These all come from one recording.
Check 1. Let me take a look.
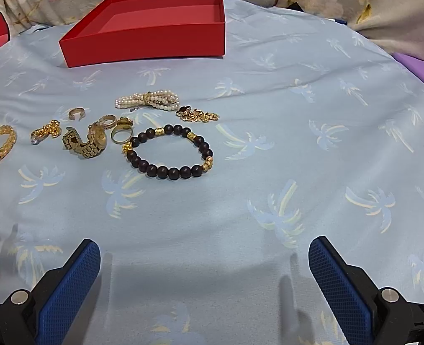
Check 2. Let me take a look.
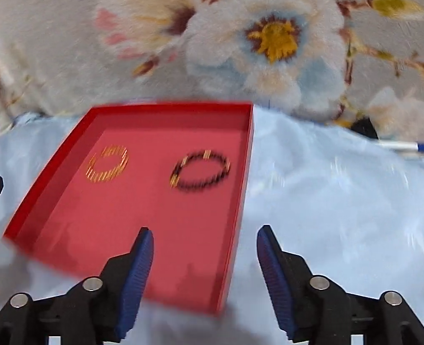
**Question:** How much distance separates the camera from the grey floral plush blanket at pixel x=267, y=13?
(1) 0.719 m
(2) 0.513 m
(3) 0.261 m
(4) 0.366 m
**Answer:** 3

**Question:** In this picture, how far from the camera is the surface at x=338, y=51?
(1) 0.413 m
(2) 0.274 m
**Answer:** 2

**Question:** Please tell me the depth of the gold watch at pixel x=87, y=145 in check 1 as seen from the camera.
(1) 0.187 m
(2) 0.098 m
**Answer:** 1

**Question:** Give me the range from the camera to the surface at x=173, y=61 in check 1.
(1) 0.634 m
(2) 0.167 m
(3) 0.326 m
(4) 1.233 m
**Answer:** 3

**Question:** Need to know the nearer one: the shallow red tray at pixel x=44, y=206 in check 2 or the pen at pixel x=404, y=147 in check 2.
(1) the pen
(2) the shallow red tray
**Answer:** 2

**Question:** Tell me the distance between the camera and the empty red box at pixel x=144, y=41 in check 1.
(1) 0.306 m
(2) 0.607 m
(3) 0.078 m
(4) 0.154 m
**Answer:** 1

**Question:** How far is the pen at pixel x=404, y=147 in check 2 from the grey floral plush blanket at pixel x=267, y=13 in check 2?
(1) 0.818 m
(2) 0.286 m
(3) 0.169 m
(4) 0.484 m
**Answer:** 2

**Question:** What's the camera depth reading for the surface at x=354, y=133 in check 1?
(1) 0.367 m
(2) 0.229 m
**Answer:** 2

